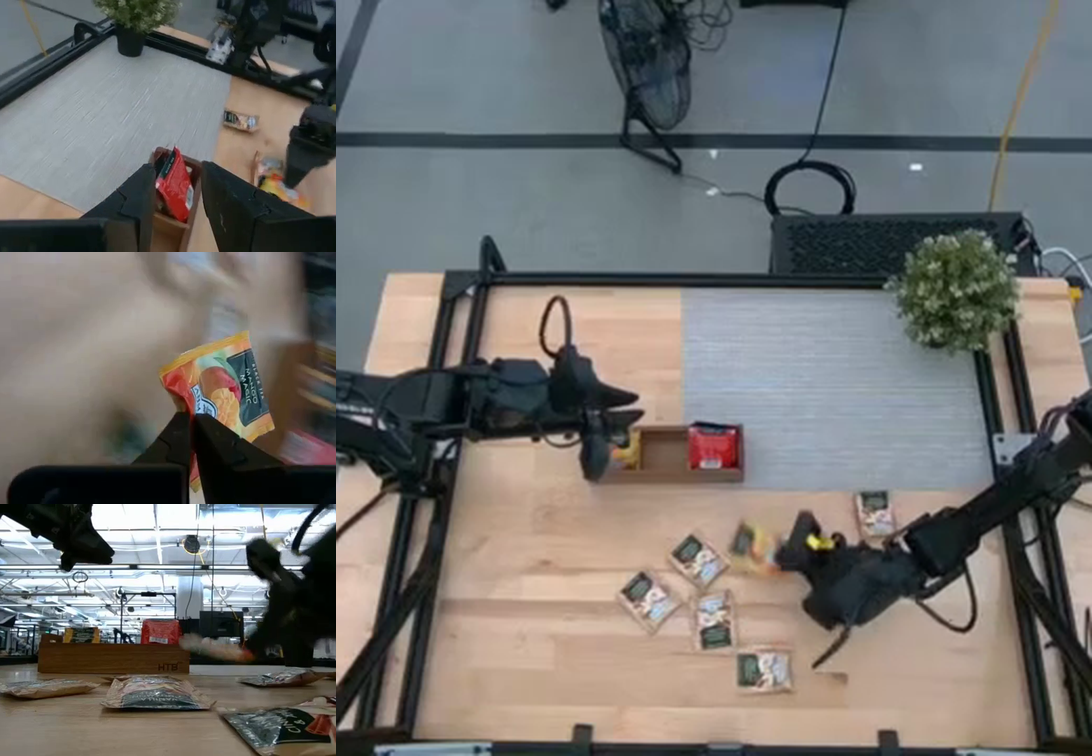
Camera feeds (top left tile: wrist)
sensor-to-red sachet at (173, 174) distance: 25.0 centimetres
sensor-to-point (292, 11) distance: 91.5 centimetres
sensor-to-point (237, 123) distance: 47.1 centimetres
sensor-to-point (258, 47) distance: 58.0 centimetres
